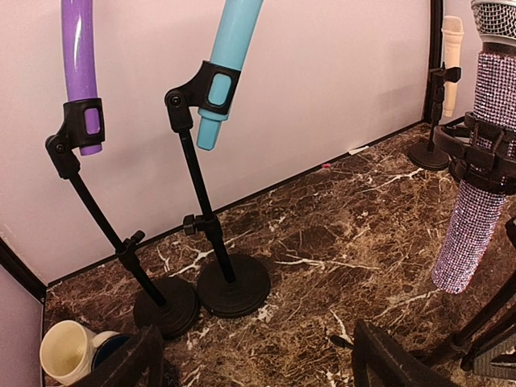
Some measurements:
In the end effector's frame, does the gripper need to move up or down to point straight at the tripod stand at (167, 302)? down
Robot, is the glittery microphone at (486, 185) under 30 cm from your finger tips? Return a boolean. True
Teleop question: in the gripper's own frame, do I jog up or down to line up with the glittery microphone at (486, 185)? up
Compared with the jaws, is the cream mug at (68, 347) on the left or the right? left
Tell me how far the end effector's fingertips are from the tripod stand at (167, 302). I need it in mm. 342
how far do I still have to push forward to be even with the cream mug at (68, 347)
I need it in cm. 11.9
